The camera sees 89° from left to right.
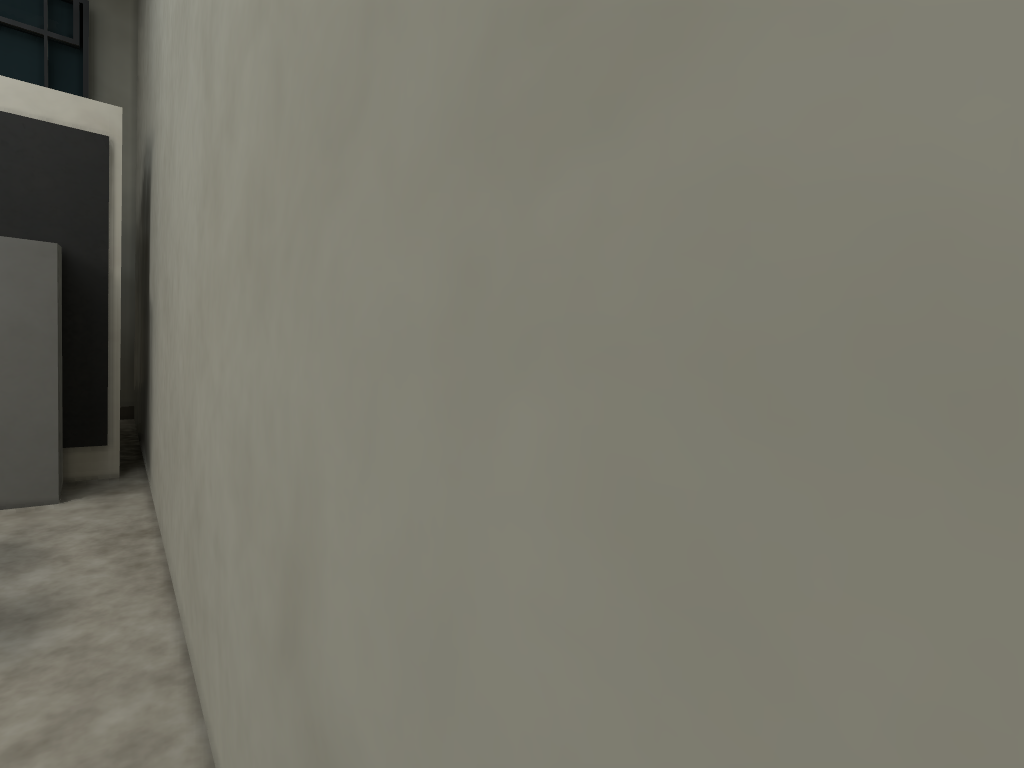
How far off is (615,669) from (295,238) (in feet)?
2.030

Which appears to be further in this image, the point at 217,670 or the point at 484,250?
the point at 217,670

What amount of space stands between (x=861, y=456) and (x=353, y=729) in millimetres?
533

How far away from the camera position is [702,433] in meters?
0.214

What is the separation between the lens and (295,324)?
0.664 metres

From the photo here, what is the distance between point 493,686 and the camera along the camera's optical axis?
0.327 m

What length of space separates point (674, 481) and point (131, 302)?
15.633ft

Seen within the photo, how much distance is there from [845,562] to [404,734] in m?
0.390

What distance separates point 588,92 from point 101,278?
3.103m

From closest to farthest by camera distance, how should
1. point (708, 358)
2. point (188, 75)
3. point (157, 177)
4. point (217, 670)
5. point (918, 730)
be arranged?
point (918, 730)
point (708, 358)
point (217, 670)
point (188, 75)
point (157, 177)

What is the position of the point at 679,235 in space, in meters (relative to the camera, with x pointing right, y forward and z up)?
(0.071, 0.223, 0.063)

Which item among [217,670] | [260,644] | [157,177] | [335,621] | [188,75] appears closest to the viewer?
[335,621]

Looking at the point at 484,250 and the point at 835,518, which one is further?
the point at 484,250

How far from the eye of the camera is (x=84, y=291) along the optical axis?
2529 millimetres

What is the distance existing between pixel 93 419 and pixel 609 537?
3.205 metres

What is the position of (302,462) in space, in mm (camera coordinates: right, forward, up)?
(-257, 639, -96)

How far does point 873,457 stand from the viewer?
16.6cm

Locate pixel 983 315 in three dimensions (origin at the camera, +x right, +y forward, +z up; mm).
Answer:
(132, 146, 19)

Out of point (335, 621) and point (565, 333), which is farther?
point (335, 621)

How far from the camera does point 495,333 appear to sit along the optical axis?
326 millimetres

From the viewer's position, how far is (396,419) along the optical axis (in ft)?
1.430

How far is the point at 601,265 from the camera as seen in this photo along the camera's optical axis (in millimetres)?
257

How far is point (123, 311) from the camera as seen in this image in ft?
12.801
